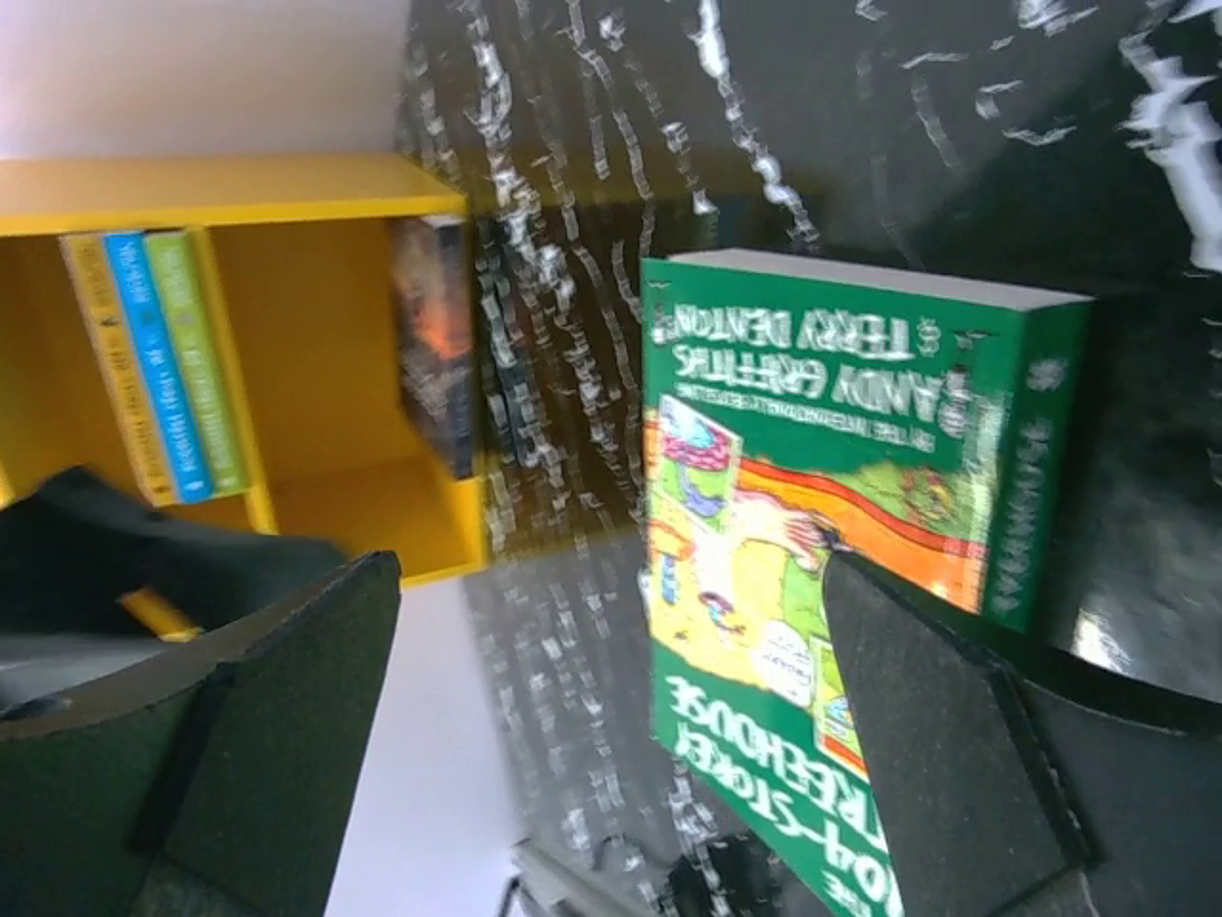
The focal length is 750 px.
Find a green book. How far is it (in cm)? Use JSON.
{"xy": [172, 258], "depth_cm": 47.7}
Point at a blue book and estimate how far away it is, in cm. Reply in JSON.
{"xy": [125, 247], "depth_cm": 46.2}
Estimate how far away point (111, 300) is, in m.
0.470
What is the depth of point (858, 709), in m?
0.129
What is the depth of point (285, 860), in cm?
9.7
